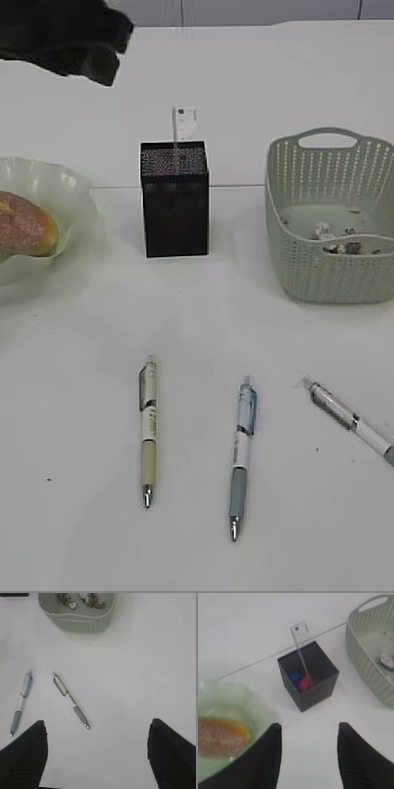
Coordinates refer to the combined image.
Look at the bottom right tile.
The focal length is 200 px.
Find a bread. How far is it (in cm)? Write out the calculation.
Position in the image: (215, 736)
Opposite edges: (216, 716), (216, 757)
Span in the image = 757 - 716 = 41 px
Real span: about 6.4 cm
Depth = focal length * real span / span in the image = 200 * 6.4 / 41 = 31.2 cm
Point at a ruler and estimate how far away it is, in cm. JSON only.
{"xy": [302, 649], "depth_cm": 32.7}
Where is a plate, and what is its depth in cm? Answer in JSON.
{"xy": [204, 695], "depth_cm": 36.5}
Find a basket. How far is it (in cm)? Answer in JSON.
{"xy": [367, 658], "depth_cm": 33.9}
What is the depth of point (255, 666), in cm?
43.1
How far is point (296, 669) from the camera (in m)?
0.365
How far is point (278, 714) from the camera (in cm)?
38.8
